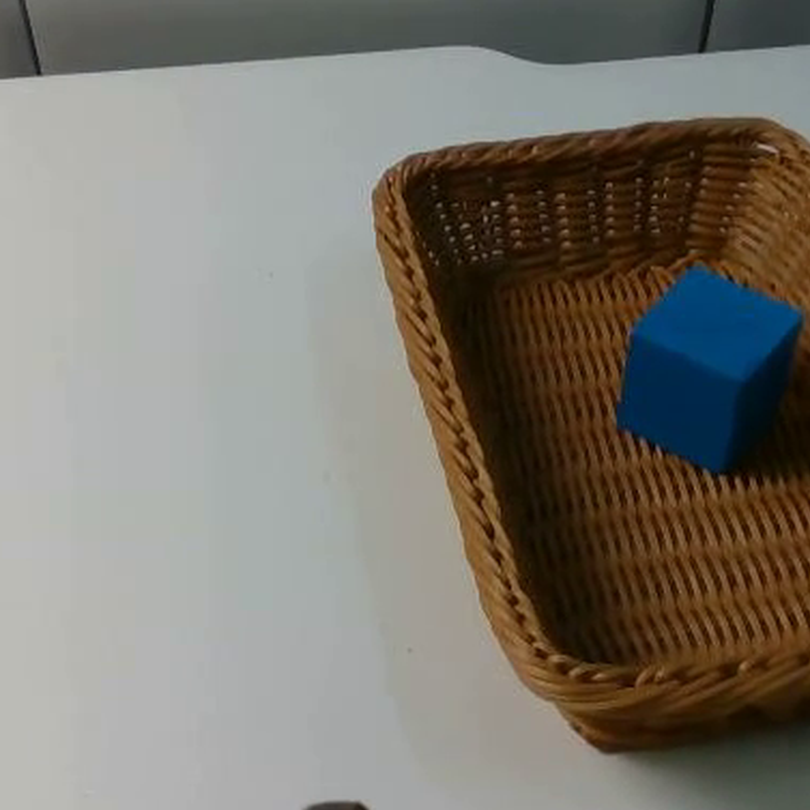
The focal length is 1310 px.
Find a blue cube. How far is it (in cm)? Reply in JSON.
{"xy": [710, 366], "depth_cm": 48.9}
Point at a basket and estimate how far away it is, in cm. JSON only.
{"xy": [432, 405], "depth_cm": 47.9}
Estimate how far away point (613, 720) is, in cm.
43.8
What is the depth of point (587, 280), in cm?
61.0
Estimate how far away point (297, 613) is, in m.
0.496
